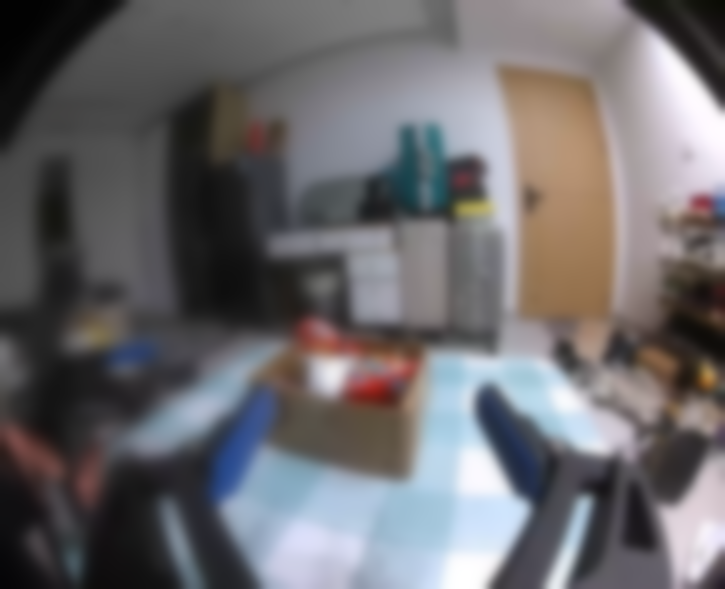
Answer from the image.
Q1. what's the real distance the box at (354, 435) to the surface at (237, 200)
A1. Roughly 2.43 meters.

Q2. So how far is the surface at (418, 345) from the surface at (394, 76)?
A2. The distance is about 2.75 meters.

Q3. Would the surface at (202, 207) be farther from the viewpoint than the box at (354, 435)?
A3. Yes.

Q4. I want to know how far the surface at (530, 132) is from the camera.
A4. Estimated at 1.81 meters.

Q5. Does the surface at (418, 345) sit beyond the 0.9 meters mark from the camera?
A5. No.

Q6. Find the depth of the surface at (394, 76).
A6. Depth: 1.94 meters.

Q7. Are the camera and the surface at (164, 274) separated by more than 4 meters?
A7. No.

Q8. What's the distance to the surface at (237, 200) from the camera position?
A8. About 2.10 meters from the camera.

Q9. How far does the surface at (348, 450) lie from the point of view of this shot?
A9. It's 0.31 meters away.

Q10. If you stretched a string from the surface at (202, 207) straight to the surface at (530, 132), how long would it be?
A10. Approximately 3.24 meters.

